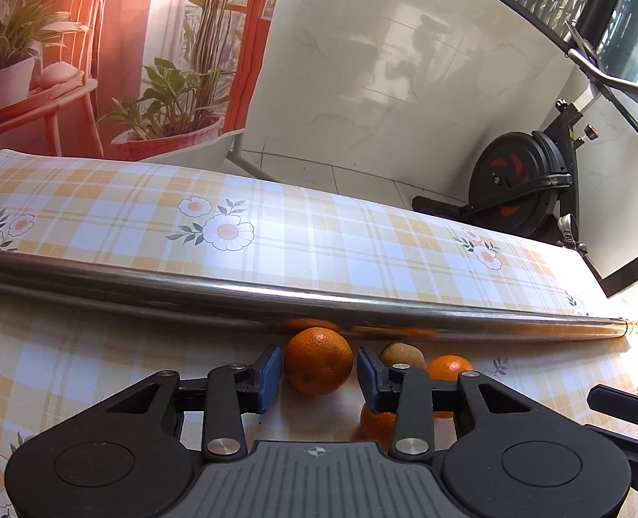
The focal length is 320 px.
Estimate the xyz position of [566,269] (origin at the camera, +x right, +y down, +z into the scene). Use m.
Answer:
(0.383, 0.010, 0.385)

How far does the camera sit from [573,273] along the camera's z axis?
1.252 feet

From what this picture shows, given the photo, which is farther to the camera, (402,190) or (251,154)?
(402,190)

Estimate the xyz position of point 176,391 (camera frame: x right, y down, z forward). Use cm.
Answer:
(-4.3, 3.9, 8.2)

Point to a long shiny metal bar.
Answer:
(323, 304)

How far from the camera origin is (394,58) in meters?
0.99

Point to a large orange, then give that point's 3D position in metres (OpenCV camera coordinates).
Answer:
(319, 366), at (0.000, 0.048, 0.137)

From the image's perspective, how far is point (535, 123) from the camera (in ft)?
3.71

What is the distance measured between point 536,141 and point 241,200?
3.770ft

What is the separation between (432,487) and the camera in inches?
1.80

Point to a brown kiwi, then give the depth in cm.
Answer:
[403,355], 17.0 cm

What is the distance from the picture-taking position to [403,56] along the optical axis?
0.99 m

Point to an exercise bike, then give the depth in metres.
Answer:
[520, 184], 0.966 metres

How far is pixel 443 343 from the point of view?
211mm

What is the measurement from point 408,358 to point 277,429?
0.269 feet

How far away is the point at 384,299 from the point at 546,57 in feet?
4.86

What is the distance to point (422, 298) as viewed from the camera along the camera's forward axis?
0.788ft

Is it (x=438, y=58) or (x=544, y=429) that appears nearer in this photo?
(x=544, y=429)

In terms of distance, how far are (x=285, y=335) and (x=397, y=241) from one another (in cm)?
15.3

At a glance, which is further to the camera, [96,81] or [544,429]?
[96,81]

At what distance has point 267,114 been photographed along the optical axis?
1.11m
